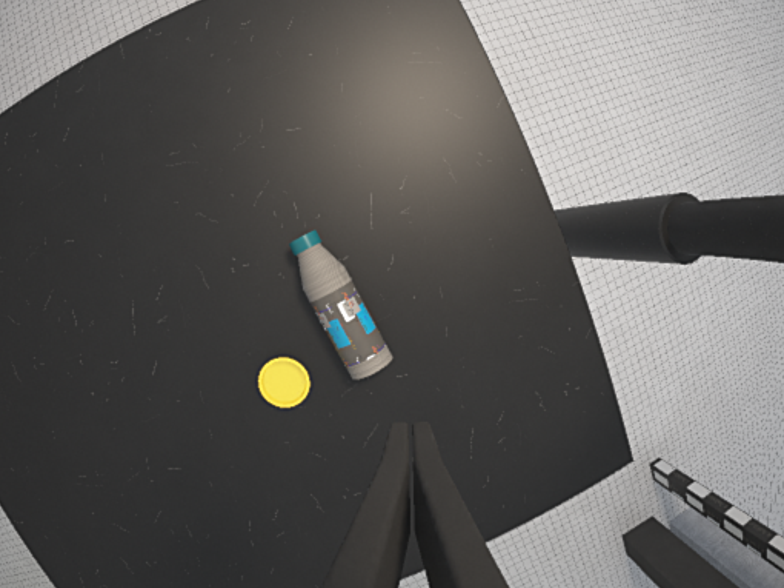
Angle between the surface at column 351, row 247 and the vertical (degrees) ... 90°
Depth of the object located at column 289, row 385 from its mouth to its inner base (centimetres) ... 0.7 centimetres
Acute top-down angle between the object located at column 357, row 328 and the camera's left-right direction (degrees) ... 62°
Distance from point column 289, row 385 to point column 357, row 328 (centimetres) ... 10.7 centimetres
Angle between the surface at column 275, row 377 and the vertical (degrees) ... 90°
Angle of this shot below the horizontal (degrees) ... 81°
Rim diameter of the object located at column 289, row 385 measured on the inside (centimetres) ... 4.8 centimetres
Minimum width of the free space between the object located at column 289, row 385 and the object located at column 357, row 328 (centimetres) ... 4.2 centimetres
